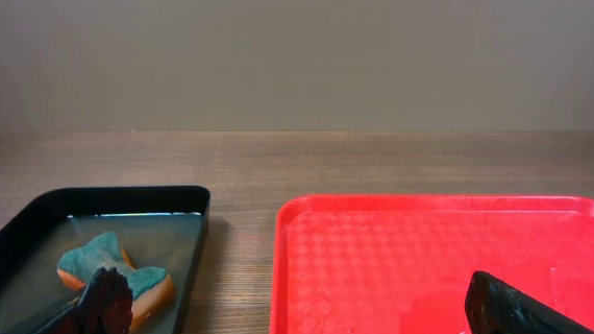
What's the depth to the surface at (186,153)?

approximately 54.0 cm

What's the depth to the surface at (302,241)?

approximately 35.7 cm

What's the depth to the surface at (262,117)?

approximately 61.1 cm

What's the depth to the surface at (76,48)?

approximately 54.6 cm

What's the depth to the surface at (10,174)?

approximately 48.0 cm

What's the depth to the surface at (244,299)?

approximately 29.4 cm

